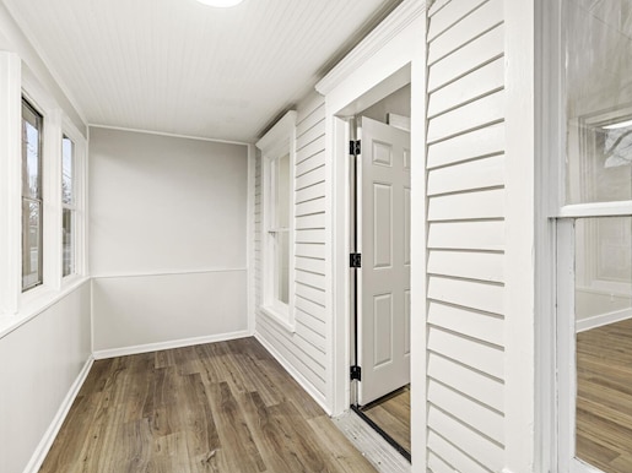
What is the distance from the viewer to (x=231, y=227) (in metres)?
4.52

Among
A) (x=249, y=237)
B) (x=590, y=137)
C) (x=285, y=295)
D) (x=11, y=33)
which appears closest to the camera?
(x=590, y=137)

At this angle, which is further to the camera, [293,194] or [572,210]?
[293,194]

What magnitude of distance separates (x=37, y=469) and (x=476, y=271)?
2.51 metres

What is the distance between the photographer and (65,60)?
248 cm

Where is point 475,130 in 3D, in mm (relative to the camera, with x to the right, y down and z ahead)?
(606, -402, 1321)

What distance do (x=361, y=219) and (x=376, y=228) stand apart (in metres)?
0.16

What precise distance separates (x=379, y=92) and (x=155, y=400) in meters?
2.78

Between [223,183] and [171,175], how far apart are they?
58 cm

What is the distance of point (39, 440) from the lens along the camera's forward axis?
2169 millimetres

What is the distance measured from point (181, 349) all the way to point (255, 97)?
2.84 m

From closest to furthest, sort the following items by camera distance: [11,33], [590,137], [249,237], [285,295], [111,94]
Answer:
[590,137] → [11,33] → [111,94] → [285,295] → [249,237]

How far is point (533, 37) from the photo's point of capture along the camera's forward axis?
1.06 meters

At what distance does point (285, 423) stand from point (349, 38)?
2.49 metres

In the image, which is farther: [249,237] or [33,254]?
[249,237]

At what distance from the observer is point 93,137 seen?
393 cm

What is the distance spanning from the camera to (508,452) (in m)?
1.13

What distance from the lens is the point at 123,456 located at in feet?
7.12

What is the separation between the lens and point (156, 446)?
225cm

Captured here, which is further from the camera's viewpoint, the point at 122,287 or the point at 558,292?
the point at 122,287

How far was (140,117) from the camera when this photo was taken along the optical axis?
3.65 meters

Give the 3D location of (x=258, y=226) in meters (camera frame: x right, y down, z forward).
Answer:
(-0.68, -0.13, 4.41)

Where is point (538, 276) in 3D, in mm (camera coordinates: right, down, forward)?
(692, 124, 1063)
